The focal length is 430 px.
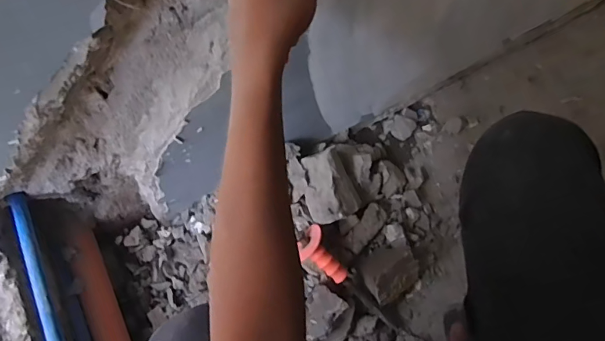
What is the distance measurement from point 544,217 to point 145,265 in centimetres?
68.6

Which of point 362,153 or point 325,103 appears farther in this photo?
point 362,153

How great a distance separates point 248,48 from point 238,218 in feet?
0.413

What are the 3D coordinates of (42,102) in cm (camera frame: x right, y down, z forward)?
(-27.4, -7.1, 44.6)

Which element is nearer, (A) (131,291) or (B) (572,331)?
(B) (572,331)

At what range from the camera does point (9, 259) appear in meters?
0.642

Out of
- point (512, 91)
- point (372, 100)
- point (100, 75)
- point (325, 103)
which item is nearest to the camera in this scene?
point (100, 75)

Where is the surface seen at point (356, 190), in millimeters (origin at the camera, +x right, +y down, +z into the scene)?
(103, 38, 815)

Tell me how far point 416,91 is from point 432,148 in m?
0.128

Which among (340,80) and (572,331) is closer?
(572,331)

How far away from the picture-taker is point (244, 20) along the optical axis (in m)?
0.314

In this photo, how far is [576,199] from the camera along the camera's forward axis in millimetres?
440

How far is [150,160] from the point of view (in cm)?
64.9

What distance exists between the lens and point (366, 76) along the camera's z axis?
29.01 inches

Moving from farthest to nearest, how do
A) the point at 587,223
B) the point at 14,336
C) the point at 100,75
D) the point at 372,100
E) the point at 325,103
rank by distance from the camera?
the point at 372,100
the point at 325,103
the point at 14,336
the point at 100,75
the point at 587,223

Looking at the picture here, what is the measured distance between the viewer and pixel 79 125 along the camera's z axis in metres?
0.582

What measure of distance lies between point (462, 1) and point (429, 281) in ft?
1.654

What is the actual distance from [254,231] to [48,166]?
44.2 centimetres

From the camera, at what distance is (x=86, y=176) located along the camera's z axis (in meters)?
0.669

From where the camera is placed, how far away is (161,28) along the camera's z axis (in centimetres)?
49.8

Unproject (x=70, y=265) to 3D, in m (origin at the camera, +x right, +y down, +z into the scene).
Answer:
(-0.411, 0.168, 0.748)

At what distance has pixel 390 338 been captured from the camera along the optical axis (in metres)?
0.778

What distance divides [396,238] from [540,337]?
1.244 feet
